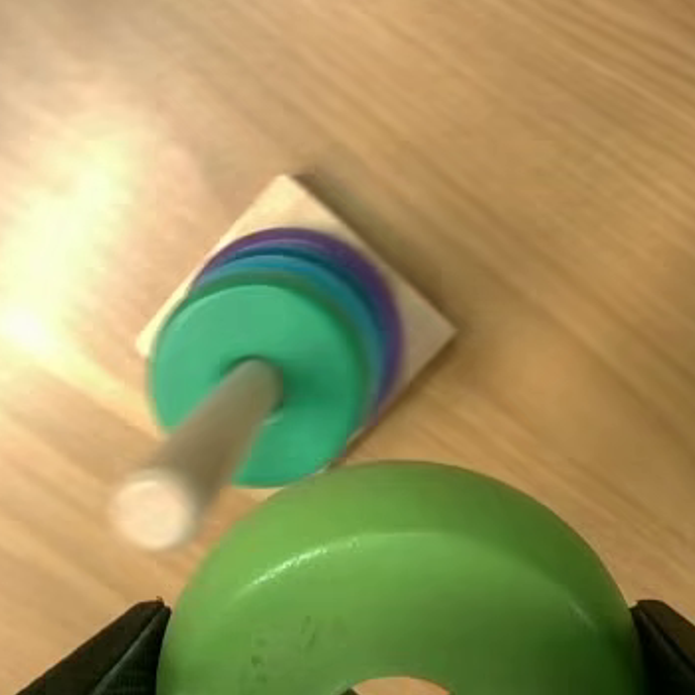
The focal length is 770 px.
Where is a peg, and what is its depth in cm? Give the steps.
Pixel: (212, 446)
Endpoints: (175, 428), (231, 482)
Span in the image = √((231 - 175)² + (482 - 428)²) = 78 px
Real span ≈ 1.5 cm
Distance from the camera = focal length · real span / span in the image = 770 · 1.5 / 78 = 14.8 cm
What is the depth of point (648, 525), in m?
0.32
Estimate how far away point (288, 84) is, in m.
0.28
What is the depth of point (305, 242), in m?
0.25
